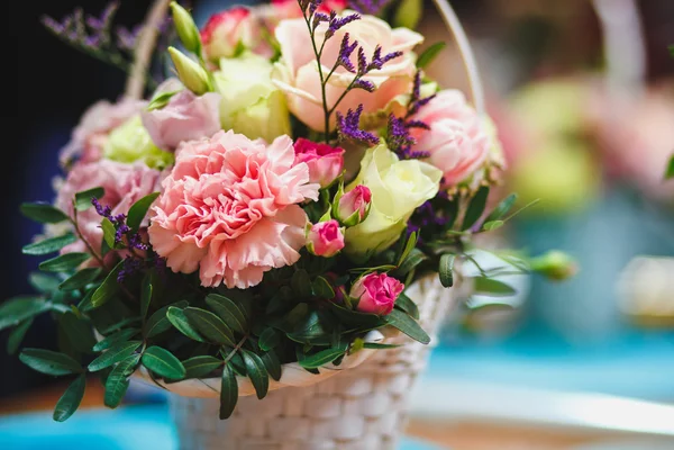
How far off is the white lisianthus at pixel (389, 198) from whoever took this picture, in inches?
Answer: around 17.7 in
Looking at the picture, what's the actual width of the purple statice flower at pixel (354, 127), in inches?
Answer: around 0.6 in
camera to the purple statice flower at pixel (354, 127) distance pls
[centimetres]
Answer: around 44.7 cm
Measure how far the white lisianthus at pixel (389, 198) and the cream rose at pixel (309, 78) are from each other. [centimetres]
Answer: around 6.6 cm
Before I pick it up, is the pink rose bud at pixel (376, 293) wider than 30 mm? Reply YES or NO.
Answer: NO
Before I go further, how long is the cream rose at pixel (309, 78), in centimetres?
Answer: around 6.5 cm
